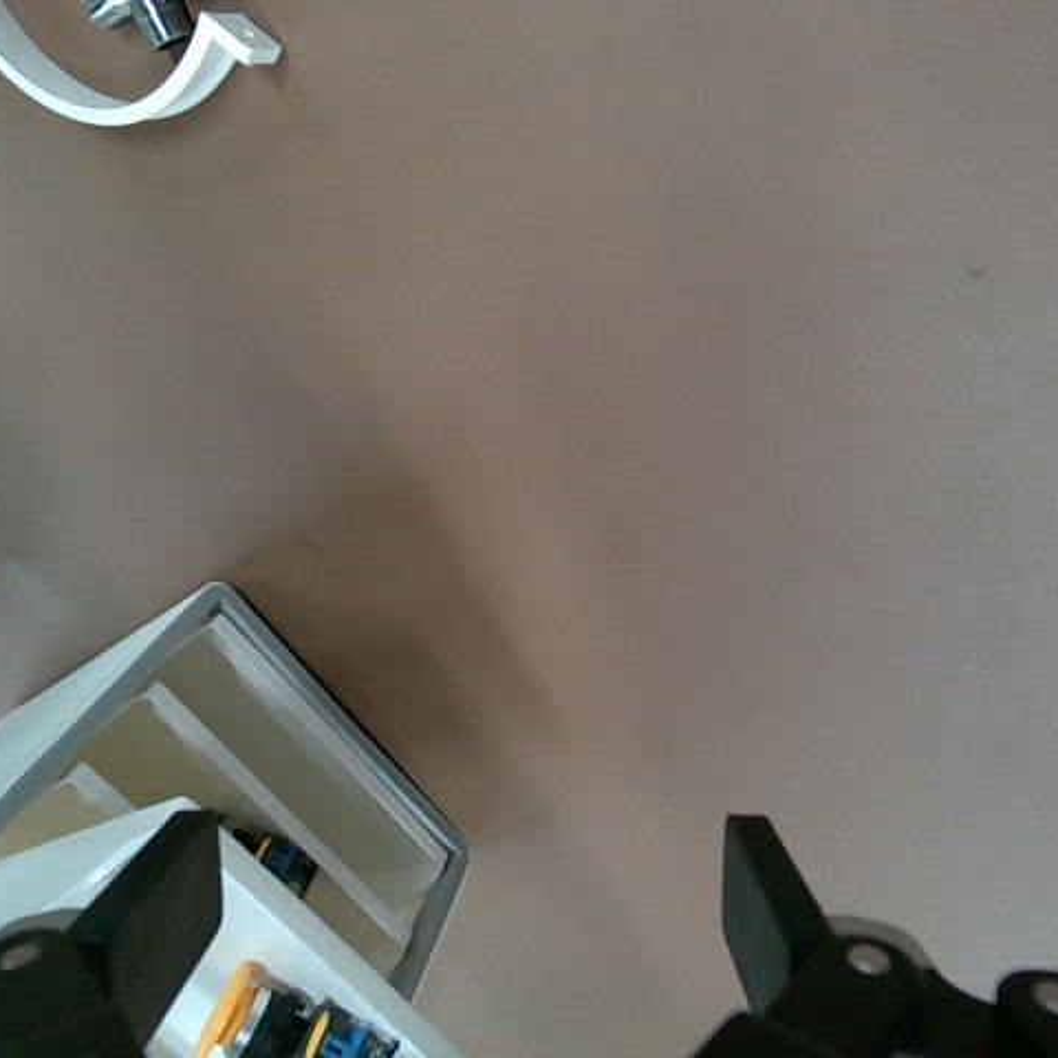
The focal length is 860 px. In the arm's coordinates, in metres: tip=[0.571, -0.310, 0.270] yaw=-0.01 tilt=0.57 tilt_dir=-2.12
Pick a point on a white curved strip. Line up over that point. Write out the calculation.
White curved strip: pixel (225, 38)
Spot straight below the gripper: (691, 358)
Gap right in the picture ≈ -0.199 m
Gap up in the picture ≈ 0.128 m
Picture right, in the arm's axes = (cos(yaw), sin(yaw)) = (cos(-0.01), sin(-0.01)) = (1.000, -0.010)
Picture up, in the arm's axes = (-sin(yaw), cos(yaw)) = (0.010, 1.000)
Move = gap right * picture right + gap up * picture up = -0.199 * (1.000, -0.010) + 0.128 * (0.010, 1.000) = (-0.198, 0.130) m
New position = tip + move = (0.571, -0.310) + (-0.198, 0.130) = (0.373, -0.180) m
Length of the move = sqrt((-0.198)^2 + 0.130^2) = 0.237 m
Already lined up (within 0.02 m)? 0.237 >= 0.02, so no
